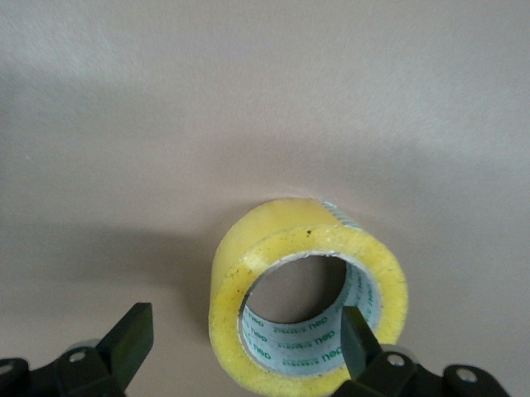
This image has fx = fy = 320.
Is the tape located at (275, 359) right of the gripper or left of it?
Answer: right
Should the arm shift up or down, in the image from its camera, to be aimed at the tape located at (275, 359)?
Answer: down
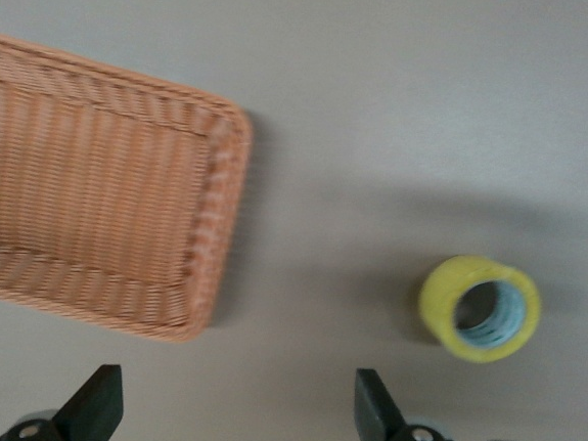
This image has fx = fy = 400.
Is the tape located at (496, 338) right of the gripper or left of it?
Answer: right
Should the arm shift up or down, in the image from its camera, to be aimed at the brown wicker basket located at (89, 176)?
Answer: up
